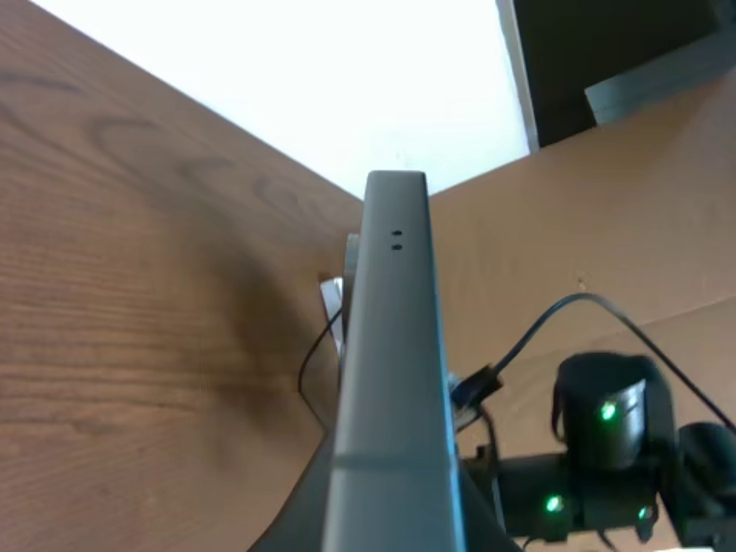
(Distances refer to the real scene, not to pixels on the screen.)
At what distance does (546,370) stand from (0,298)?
89.3 centimetres

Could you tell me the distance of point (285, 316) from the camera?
0.637 meters

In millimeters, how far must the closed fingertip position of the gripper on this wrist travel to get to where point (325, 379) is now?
592

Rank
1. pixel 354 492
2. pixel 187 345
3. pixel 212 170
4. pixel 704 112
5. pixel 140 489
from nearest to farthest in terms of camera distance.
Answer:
pixel 354 492 < pixel 140 489 < pixel 187 345 < pixel 212 170 < pixel 704 112

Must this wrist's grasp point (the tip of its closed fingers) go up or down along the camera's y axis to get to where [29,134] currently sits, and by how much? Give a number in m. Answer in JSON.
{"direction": "up", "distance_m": 0.139}

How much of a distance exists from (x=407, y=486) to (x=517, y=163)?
1068 mm

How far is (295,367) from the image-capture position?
617mm

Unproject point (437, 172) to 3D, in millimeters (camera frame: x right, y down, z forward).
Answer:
(147, -216, 1034)

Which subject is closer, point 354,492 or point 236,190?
point 354,492

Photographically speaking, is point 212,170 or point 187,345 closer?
point 187,345

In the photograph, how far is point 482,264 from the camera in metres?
1.049

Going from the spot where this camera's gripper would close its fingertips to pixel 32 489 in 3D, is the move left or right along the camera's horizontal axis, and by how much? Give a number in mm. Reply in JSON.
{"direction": "left", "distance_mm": 201}

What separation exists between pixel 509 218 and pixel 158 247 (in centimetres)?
75.9

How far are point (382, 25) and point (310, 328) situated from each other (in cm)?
39.2

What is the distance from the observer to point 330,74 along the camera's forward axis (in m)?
0.638

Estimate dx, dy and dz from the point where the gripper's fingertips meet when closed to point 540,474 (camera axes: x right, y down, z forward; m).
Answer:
(0.117, 0.107, 0.250)

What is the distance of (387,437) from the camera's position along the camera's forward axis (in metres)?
0.068

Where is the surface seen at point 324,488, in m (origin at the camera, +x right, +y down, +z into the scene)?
(-0.006, 0.029, 0.069)

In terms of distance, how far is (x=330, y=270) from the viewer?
2.683 feet

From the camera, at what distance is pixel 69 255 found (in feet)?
1.244

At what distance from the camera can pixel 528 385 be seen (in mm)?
983

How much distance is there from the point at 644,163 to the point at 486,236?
338 mm

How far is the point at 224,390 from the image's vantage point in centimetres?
48.3

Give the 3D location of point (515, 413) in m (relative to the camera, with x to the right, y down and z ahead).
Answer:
(0.300, 0.277, 0.988)

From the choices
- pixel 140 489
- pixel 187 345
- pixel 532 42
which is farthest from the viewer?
pixel 532 42

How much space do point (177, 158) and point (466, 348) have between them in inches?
27.57
